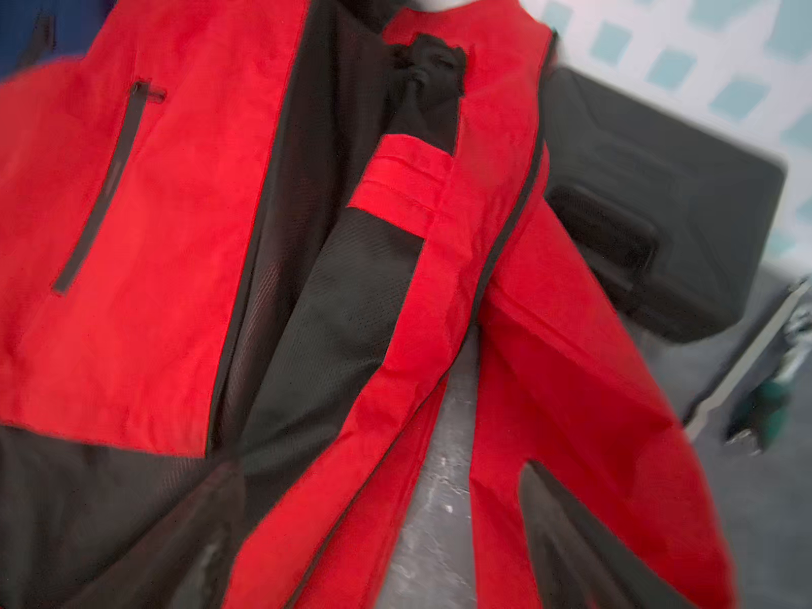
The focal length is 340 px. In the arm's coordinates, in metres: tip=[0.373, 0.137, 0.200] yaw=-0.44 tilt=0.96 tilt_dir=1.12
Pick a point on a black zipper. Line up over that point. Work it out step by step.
Black zipper: at (141, 94)
Going straight down, the gripper lands at: (379, 490)
Offset right in the image ≈ -0.212 m
Offset up in the image ≈ 0.281 m
Image right, in the arm's axes = (cos(yaw), sin(yaw)) = (cos(-0.44), sin(-0.44)) = (0.905, -0.426)
Image up, in the arm's axes = (-sin(yaw), cos(yaw)) = (0.426, 0.905)
Move = offset right · image right + offset up · image up = -0.212 · (0.905, -0.426) + 0.281 · (0.426, 0.905) = (-0.072, 0.345) m
Goal = tip + move = (0.373, 0.137) + (-0.072, 0.345) = (0.301, 0.482) m
Distance to move = √((-0.072)² + 0.345²) = 0.352 m
Lined up before moving (within 0.02 m)? 0.352 ≥ 0.02, so no
